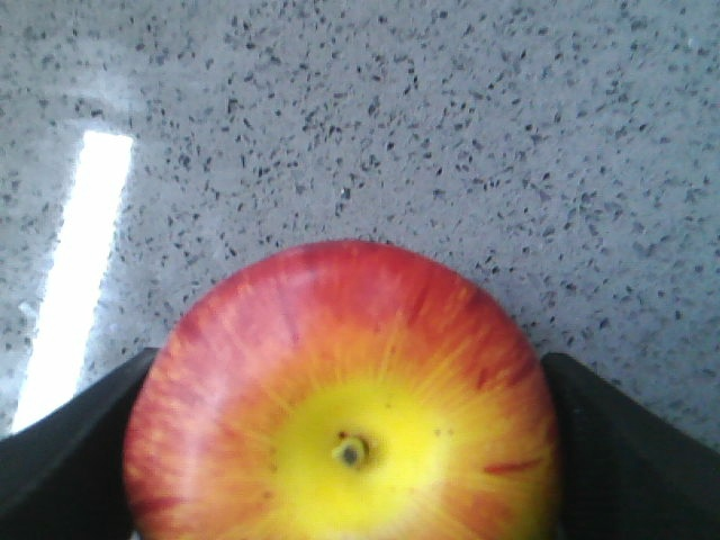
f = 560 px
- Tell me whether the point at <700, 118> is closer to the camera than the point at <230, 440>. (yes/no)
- No
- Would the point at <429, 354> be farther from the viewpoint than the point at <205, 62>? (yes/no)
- No
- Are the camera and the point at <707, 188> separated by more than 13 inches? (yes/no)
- No
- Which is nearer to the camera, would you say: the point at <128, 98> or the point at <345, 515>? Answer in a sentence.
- The point at <345, 515> sits closer.
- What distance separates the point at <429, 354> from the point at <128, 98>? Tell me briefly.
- Roughly 5.0 inches.
